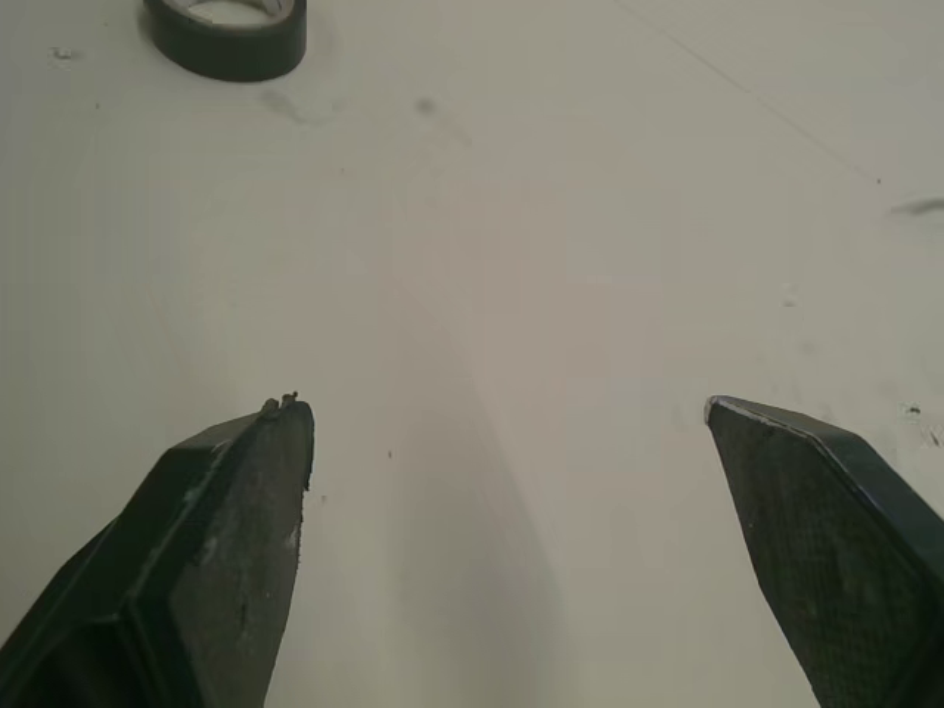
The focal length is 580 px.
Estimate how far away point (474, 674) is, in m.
0.126
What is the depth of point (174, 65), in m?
0.198
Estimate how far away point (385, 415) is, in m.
0.152
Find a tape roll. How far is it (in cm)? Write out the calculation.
Location: (229, 34)
Edges: (155, 41), (304, 41)
Size in the image = 304 − 155 = 149 px
Real size ≈ 4.9 cm
Depth = focal length × real size ÷ size in the image = 580 × 4.9 ÷ 149 = 19.1 cm
